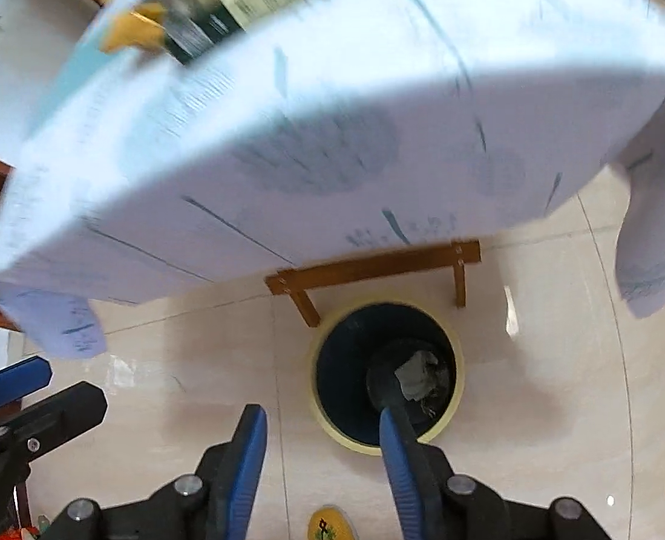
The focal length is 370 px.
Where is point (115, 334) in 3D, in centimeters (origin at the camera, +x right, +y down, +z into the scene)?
(-73.4, 19.7, 108.5)

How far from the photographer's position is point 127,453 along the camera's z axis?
0.916 metres

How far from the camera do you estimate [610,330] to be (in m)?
0.596

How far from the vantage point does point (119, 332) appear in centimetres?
107.9

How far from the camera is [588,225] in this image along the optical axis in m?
0.680

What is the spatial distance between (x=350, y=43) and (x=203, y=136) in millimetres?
89

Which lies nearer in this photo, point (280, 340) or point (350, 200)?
point (350, 200)

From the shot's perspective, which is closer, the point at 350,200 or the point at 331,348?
the point at 350,200

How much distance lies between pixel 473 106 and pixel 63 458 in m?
1.629

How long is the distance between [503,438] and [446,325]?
0.315 m

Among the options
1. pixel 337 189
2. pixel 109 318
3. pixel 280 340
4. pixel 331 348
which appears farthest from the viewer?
pixel 109 318

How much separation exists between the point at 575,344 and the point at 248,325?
75.1 cm

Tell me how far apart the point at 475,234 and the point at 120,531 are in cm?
27.5

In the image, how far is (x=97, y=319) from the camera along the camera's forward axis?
0.482 m

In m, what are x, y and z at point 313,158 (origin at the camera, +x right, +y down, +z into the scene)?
(-0.009, -0.057, 0.182)

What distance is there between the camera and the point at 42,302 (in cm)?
38.8

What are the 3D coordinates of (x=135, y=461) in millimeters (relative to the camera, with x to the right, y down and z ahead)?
(-602, 563, 895)

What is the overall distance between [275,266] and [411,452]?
0.806 feet

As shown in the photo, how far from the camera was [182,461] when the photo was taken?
840 millimetres

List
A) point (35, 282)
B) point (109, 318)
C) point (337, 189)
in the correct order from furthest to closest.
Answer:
point (109, 318), point (35, 282), point (337, 189)

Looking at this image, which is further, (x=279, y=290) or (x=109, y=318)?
(x=109, y=318)

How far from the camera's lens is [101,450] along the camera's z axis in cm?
96.1

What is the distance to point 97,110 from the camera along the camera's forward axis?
263mm
